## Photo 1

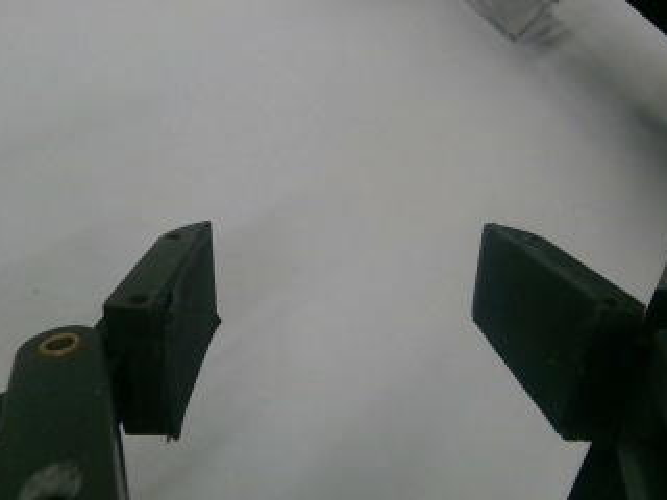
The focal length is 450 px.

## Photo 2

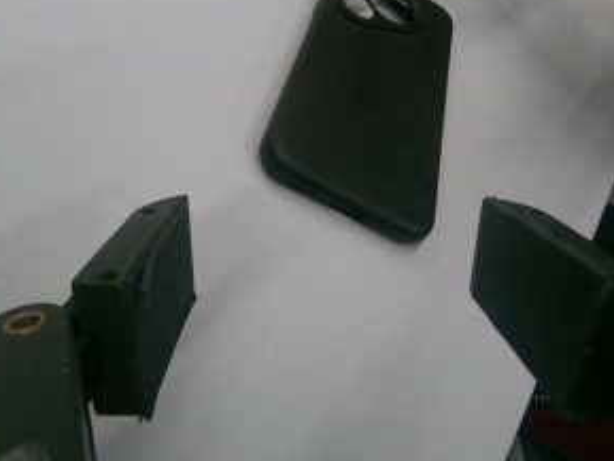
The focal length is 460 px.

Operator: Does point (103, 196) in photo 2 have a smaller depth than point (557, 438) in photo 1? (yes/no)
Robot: yes
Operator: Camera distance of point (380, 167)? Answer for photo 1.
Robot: 22.9 centimeters
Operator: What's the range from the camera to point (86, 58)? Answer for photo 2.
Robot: 16.2 centimeters
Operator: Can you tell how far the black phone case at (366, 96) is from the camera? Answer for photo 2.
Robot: 20.4 centimeters
